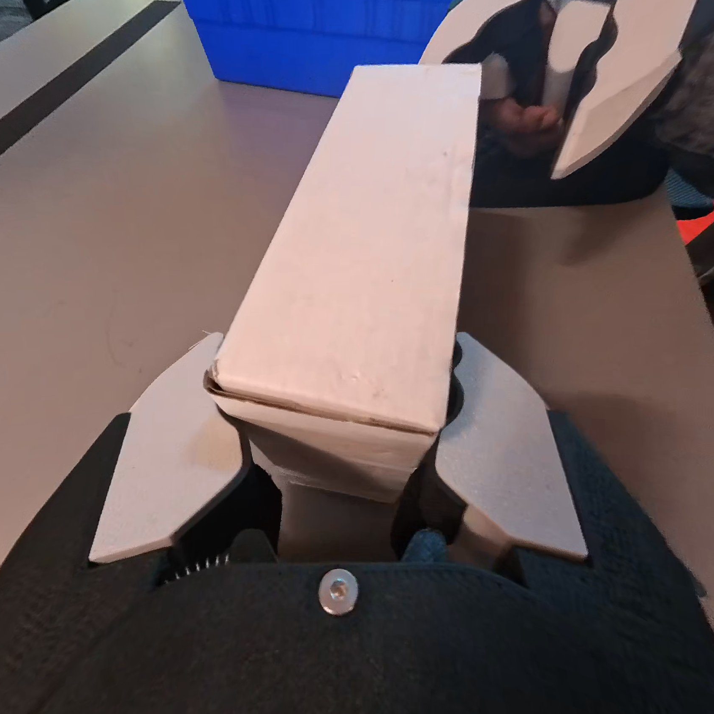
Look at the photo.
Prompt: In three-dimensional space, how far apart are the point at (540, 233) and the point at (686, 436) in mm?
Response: Approx. 147 mm.

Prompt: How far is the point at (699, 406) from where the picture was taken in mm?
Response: Approx. 181 mm.

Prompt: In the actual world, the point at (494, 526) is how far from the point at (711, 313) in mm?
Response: Approx. 310 mm.

